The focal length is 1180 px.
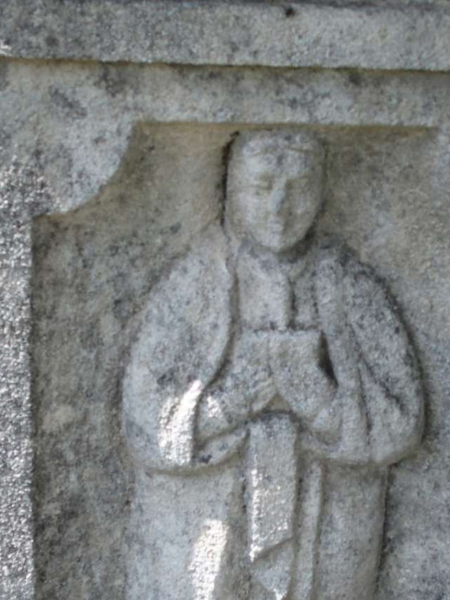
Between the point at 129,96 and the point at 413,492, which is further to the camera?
the point at 413,492

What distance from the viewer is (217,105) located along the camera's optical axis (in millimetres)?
1793

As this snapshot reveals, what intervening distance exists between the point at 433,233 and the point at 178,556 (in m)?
0.71

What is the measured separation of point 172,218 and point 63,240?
183 mm

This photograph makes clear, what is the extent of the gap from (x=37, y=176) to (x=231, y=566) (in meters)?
0.75

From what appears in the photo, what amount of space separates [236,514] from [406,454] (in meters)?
0.32

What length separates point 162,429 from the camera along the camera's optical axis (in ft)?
6.41

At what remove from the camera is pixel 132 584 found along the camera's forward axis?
82.5 inches

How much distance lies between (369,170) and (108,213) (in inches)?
16.8

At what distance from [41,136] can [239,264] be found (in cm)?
39

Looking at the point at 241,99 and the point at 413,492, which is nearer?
the point at 241,99

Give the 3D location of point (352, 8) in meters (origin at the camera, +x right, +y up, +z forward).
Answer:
(0.19, 0.42, 1.73)

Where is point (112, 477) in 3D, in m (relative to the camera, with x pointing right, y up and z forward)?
(-0.20, -0.31, 2.05)

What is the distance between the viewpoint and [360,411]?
1977 mm

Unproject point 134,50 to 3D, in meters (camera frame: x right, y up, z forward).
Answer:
(-0.13, 0.36, 1.73)

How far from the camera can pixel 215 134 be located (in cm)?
187

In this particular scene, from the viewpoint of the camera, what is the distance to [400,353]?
78.4 inches

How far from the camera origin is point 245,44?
5.68ft

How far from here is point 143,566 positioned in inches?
81.8

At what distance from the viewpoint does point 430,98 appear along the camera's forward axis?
5.94 ft
